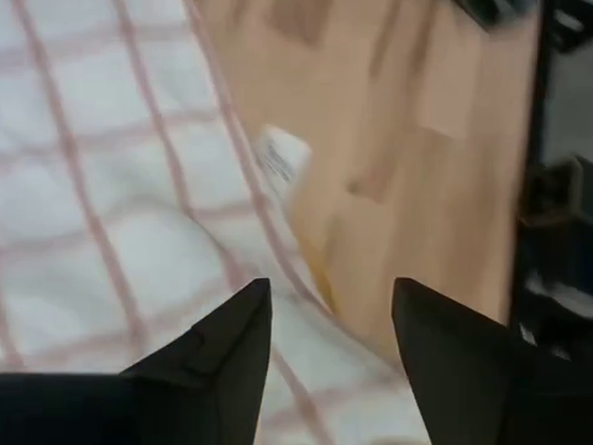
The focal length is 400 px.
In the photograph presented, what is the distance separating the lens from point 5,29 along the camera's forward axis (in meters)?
0.249

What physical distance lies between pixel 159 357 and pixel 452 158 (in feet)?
0.974

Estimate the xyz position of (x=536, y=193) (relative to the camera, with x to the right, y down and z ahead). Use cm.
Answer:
(17.8, -2.1, 30.0)

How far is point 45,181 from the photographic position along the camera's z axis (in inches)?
9.22

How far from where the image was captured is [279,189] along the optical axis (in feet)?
0.886

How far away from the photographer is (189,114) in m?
0.268

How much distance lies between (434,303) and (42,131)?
9.95 inches

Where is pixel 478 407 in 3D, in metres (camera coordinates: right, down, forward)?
(0.029, 0.029, 0.064)

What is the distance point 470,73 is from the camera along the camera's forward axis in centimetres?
33.9

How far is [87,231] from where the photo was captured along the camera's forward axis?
0.766 ft

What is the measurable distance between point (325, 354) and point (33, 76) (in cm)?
25.4

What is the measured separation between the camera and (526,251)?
0.302 metres

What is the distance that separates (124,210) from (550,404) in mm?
238

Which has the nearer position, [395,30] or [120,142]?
[120,142]

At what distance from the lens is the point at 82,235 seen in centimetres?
23.2

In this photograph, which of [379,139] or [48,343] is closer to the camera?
[48,343]

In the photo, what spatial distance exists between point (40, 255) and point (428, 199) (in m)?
0.258

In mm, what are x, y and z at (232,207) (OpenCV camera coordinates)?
(-41, -10, 258)

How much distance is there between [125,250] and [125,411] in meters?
0.218

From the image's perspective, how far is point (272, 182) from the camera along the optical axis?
0.887ft
